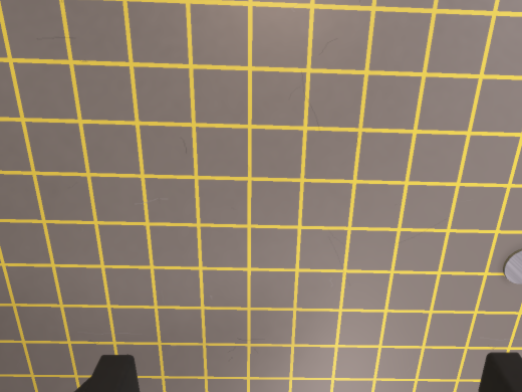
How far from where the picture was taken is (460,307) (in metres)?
0.24

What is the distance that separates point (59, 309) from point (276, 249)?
0.385ft

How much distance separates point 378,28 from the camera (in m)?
0.19

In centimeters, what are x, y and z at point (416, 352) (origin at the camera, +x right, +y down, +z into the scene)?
(8.7, 8.7, 25.6)

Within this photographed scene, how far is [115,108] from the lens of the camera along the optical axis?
0.21m

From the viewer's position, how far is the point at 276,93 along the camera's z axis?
7.99 inches

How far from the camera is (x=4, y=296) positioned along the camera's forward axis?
0.25m

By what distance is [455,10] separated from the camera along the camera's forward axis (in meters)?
0.19

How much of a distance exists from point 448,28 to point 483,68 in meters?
0.02

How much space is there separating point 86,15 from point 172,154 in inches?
2.47

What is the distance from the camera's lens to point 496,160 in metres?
0.21

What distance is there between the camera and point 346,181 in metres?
0.22

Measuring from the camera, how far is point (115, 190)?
0.22m

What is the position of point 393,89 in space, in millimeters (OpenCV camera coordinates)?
(56, -45, 201)

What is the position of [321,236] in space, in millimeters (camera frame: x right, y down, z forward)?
(30, 19, 229)
